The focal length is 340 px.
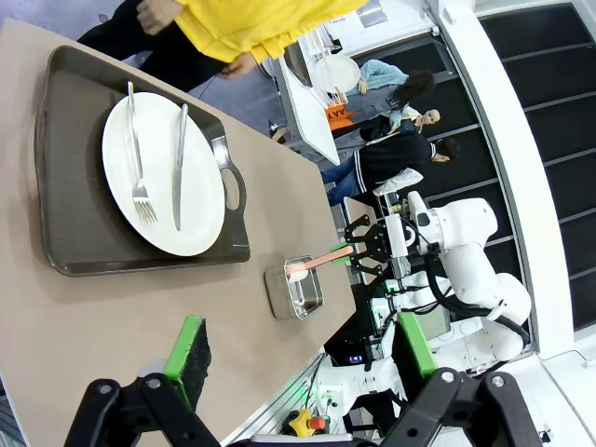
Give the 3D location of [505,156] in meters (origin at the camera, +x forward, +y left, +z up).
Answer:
(3.528, -2.543, 0.873)

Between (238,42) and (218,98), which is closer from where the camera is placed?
(238,42)

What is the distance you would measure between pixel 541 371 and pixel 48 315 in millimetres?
4501

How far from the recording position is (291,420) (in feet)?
2.825

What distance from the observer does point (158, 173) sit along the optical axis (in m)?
0.451

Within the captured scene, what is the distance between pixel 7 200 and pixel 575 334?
5.123 meters

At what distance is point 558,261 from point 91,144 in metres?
4.613

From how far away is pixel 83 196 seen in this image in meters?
0.334

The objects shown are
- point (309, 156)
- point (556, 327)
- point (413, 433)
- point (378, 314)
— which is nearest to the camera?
point (413, 433)

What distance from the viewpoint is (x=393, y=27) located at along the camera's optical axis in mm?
3828

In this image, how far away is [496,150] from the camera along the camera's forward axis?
3.604 m

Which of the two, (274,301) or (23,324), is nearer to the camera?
(23,324)

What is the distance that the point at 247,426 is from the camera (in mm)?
691

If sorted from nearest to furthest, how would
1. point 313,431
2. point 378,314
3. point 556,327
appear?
point 313,431
point 378,314
point 556,327

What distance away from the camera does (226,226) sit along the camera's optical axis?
597 mm

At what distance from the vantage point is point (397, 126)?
3112mm

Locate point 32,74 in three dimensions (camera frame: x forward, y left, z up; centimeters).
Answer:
(28.1, 31.2, 18.1)

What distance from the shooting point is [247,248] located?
605 millimetres

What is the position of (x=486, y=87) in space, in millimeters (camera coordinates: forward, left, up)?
(3521, -2378, 1770)

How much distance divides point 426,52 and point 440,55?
18.1 cm

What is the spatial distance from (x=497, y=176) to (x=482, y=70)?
1380 mm

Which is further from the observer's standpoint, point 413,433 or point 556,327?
point 556,327

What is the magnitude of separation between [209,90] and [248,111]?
627 mm
